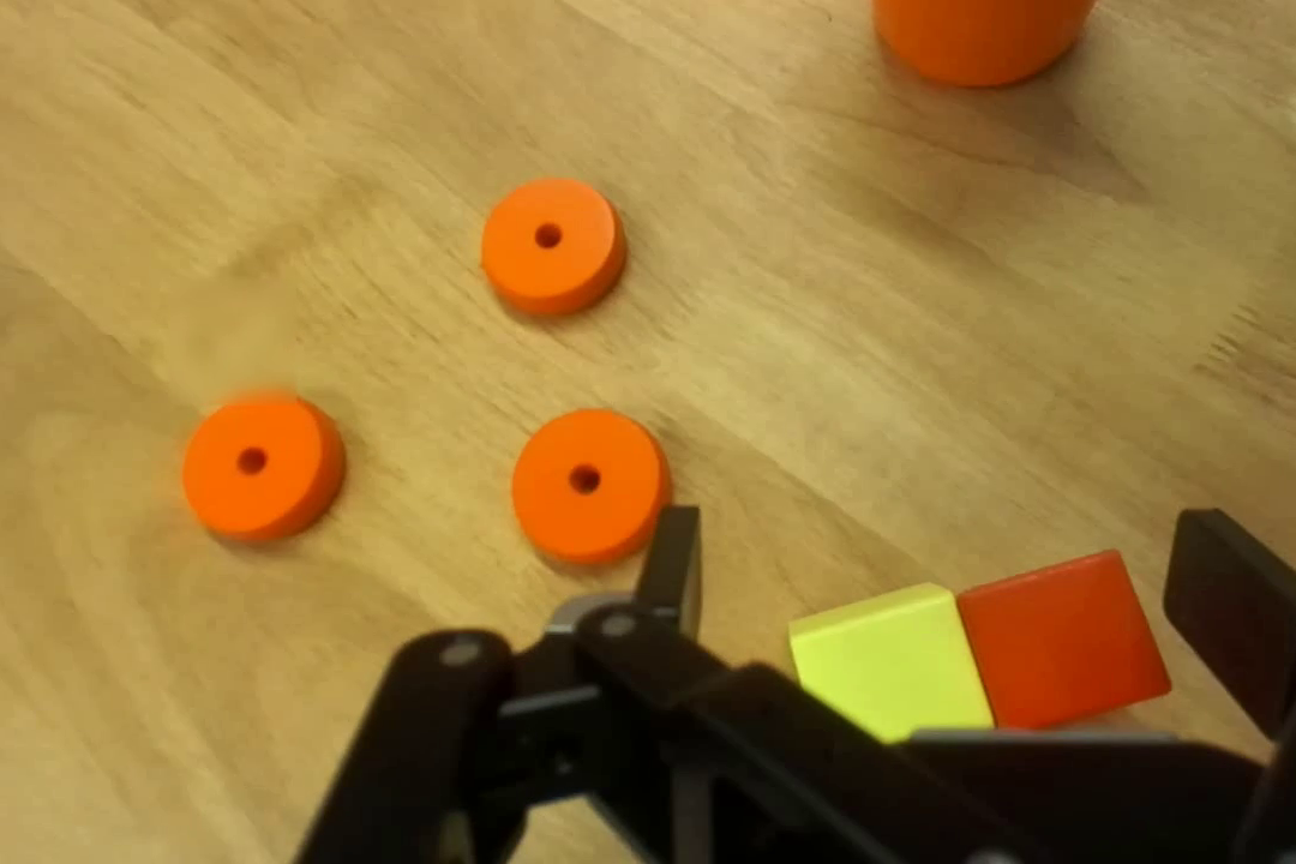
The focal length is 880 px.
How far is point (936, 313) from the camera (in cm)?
22.2
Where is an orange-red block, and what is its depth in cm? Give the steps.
Pixel: (1067, 655)
Edge pixels: (978, 668), (1144, 618)
Size in pixels = sqrt((1144 - 978)**2 + (668 - 618)**2) = 173 px
Actual size ~ 3.3 cm
Distance = focal length * actual size / size in pixels = 880 * 3.3 / 173 = 16.8 cm
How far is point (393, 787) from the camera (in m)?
0.086
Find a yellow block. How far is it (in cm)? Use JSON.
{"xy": [880, 649], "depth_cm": 17.4}
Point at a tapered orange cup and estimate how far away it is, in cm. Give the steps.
Pixel: (976, 43)
Edge pixels: (888, 43), (1072, 43)
Size in pixels = 1072 - 888 = 184 px
Actual size ~ 4.7 cm
Distance = focal length * actual size / size in pixels = 880 * 4.7 / 184 = 22.5 cm
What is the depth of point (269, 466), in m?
0.212
